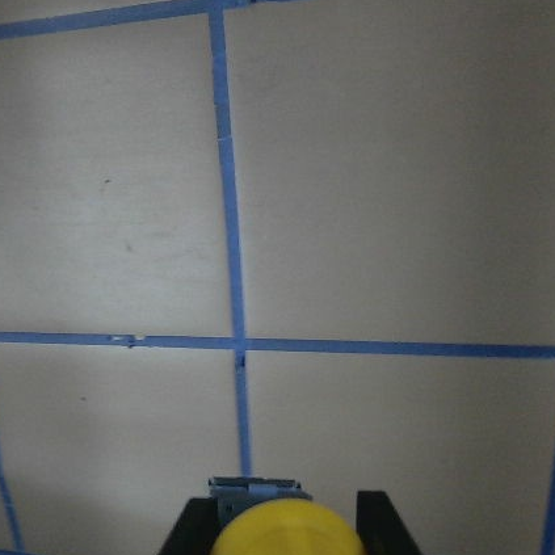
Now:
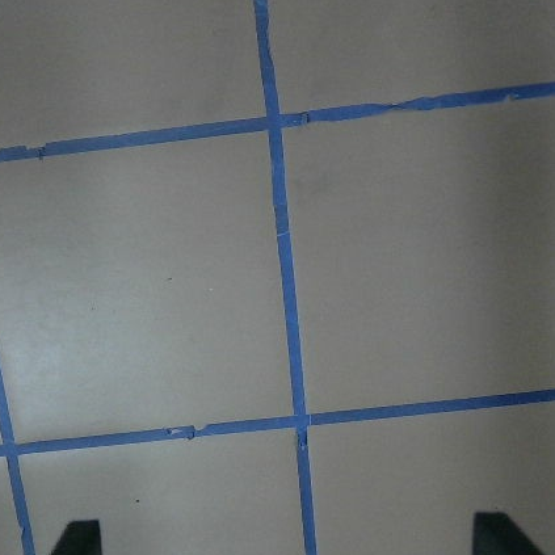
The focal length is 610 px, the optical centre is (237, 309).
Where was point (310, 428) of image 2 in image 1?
[248, 352]
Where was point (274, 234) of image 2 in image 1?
[215, 138]
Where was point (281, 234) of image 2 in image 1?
[222, 139]
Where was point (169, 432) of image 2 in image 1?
[111, 338]
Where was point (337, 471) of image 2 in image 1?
[277, 400]
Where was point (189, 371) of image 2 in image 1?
[128, 281]
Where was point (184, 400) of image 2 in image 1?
[124, 309]
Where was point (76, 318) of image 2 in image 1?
[20, 215]
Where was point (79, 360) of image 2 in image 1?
[25, 257]
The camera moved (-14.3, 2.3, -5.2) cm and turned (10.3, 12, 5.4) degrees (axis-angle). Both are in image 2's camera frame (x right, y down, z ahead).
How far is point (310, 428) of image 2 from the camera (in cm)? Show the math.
Match in image 1: (248, 352)
Lens distortion: small
With the camera's turn undone = (248, 352) rotated by (-10.3, -12, -5.4) degrees = (127, 472)
Disparity in x = 127 − 310 = -183 px
Pixels from centre = 127 − 237 = -110 px
Depth = (focal length × move right − pixels from centre × move ahead) / disparity = (610 × (-14.3) − (-110) × (-5.2)) / (-183) = (-8723 − 572) / (-183) = -9295 / (-183) = 50.8 cm
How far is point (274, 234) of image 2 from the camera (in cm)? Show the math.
Match in image 1: (215, 138)
Lens distortion: small
With the camera's turn undone = (215, 138) rotated by (-10.3, -12, -5.4) degrees = (76, 257)
Disparity in x = 76 − 274 = -198 px
Pixels from centre = 76 − 237 = -161 px
Depth = (focal length × move right − pixels from centre × move ahead) / disparity = (610 × (-14.3) − (-161) × (-5.2)) / (-198) = (-8723 − 837.2) / (-198) = -9560.2 / (-198) = 48.3 cm
